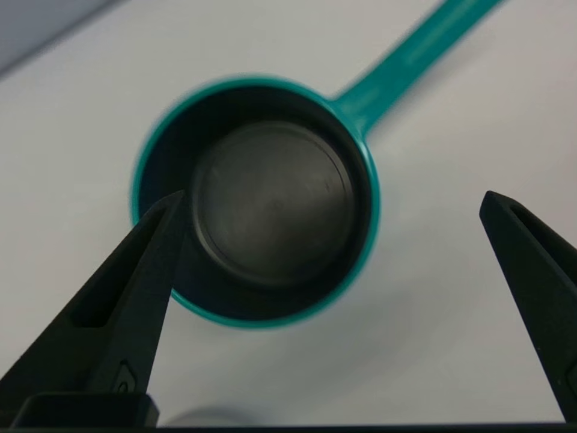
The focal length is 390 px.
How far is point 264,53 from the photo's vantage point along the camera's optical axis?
0.25 metres

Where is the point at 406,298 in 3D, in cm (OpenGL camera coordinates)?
(7.7, -5.3, -25.1)

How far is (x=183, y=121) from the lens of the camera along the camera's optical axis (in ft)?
0.68

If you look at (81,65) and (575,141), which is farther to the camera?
(81,65)

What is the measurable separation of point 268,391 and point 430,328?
11.6cm

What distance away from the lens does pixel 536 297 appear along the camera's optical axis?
0.09m

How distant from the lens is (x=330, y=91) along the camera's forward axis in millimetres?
250

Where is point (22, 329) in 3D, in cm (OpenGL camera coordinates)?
(-19.2, -8.1, -28.5)

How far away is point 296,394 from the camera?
0.26 meters

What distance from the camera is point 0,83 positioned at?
0.911ft

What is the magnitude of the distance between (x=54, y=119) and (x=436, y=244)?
0.28m

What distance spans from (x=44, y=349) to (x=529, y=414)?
283 mm

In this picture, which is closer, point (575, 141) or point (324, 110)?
point (324, 110)

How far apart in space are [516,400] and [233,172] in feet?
0.76

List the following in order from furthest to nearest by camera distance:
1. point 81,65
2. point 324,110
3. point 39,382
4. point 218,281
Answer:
point 81,65, point 218,281, point 324,110, point 39,382

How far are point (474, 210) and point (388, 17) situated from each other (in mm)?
135

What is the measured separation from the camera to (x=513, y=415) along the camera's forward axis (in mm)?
245

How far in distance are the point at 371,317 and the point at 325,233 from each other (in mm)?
67

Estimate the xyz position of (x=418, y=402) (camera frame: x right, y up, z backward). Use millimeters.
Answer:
(86, -122, -253)

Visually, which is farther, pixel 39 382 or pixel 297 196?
pixel 297 196

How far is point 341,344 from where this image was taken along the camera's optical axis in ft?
0.84

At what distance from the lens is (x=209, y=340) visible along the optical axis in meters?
0.27

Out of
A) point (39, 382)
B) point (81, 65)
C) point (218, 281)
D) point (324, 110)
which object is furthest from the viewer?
point (81, 65)
